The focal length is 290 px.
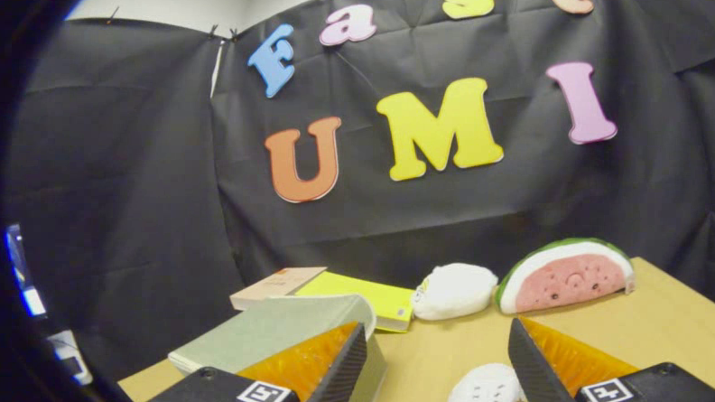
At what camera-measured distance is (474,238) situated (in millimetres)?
769

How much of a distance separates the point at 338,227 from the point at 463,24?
86.1 cm

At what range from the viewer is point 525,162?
2.275 ft

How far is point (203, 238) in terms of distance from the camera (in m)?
0.977

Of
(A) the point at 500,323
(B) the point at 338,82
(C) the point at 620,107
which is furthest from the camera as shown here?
(B) the point at 338,82

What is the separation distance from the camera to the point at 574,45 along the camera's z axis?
0.583m

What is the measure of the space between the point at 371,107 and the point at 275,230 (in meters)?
0.582

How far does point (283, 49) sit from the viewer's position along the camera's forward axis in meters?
1.019

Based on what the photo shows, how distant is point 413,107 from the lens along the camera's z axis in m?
0.823

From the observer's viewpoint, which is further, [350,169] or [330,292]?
[350,169]

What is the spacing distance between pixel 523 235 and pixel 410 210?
0.339 m

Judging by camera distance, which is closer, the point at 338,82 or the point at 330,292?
the point at 330,292

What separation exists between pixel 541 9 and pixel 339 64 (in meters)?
0.732

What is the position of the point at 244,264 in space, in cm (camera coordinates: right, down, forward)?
(-47.2, 27.9, 108.5)

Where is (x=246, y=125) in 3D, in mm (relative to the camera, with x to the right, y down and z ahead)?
(-467, -339, 1083)

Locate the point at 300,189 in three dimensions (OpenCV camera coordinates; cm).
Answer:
(-19.9, -4.5, 98.6)

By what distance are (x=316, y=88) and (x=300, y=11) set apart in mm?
515

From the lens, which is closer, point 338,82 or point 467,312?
point 467,312

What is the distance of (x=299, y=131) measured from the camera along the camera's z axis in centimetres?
98.3

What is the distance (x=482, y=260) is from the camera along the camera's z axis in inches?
30.08

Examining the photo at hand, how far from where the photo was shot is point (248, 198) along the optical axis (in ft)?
3.439

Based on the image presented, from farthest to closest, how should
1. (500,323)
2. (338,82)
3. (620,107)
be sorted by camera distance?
(338,82), (620,107), (500,323)

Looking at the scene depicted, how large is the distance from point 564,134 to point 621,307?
0.564m
